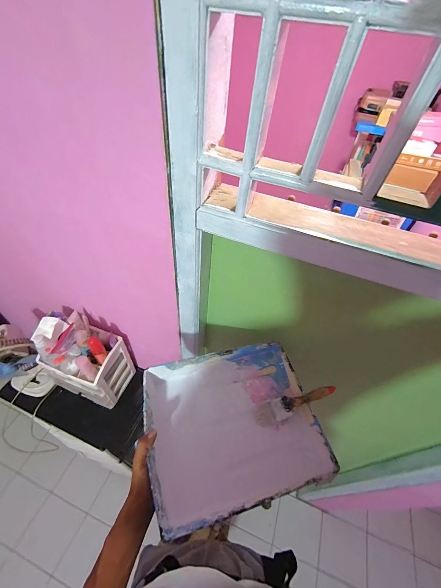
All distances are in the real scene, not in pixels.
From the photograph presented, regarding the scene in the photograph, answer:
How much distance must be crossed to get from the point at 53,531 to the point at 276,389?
2.222 meters

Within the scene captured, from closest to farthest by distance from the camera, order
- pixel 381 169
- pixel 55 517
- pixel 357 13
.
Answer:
pixel 357 13, pixel 381 169, pixel 55 517

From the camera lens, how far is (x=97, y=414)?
3.289ft

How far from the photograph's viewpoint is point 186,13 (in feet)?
0.874

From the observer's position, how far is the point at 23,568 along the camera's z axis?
1662 mm

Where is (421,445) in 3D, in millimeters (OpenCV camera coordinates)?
(717, 542, 903)

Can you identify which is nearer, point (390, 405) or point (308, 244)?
point (308, 244)

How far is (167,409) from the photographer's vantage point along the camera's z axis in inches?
22.50

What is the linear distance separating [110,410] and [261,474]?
29.35 inches

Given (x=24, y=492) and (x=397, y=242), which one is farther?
(x=24, y=492)

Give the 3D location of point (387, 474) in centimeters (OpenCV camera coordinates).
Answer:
(68.8, 74.2, 103.9)

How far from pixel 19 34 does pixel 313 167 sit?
2.687ft

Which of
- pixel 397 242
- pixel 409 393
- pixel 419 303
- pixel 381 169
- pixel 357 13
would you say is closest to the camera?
pixel 357 13

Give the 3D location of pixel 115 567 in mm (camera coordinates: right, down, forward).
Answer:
(-158, 412, 381)

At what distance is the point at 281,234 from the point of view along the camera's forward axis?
1.355 feet

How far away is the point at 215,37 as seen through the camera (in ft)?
0.981

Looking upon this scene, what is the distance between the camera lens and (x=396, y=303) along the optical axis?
23.21 inches

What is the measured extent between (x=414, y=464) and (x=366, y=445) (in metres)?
0.226

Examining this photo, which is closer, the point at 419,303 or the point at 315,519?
the point at 419,303

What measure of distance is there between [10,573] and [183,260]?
2.528 metres

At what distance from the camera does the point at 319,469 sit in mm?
483

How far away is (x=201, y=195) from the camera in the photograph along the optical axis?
42.3 centimetres

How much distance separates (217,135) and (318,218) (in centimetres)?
21.1
